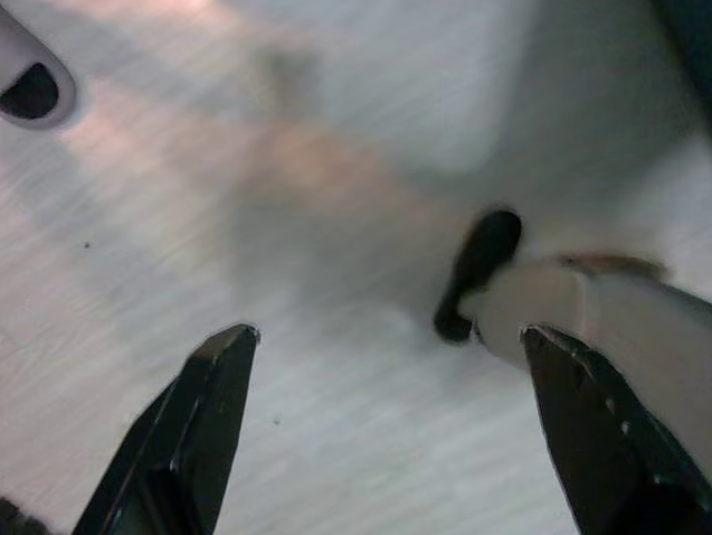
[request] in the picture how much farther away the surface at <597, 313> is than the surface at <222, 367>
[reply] Taking the surface at <222, 367> as the reference, the surface at <597, 313> is farther away by 0.123 metres.
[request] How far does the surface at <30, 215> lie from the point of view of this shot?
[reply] The surface at <30, 215> is at a depth of 0.554 metres.
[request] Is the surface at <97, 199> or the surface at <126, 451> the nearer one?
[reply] When the surface at <97, 199> and the surface at <126, 451> are compared by distance to the camera, the closer is the surface at <126, 451>.
